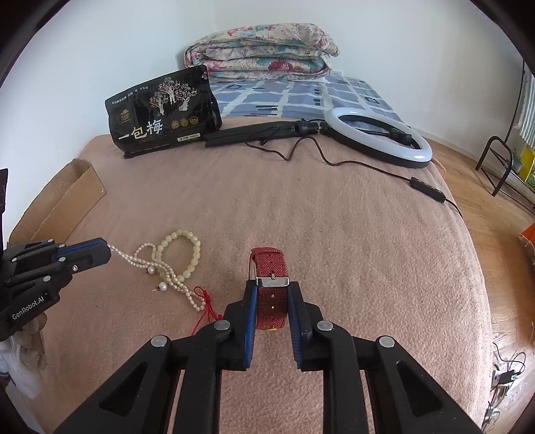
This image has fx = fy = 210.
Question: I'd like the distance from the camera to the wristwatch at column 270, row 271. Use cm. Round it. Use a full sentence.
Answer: From where the picture was taken, the wristwatch at column 270, row 271 is about 12 centimeters away.

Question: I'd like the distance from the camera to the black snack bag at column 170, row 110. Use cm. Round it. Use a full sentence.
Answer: From where the picture was taken, the black snack bag at column 170, row 110 is about 30 centimeters away.

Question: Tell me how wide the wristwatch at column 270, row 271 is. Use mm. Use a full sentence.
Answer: The wristwatch at column 270, row 271 has a width of 17 millimeters.

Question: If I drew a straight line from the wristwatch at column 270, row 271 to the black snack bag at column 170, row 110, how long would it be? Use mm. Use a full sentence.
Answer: The distance separating the wristwatch at column 270, row 271 and the black snack bag at column 170, row 110 is roughly 363 millimeters.

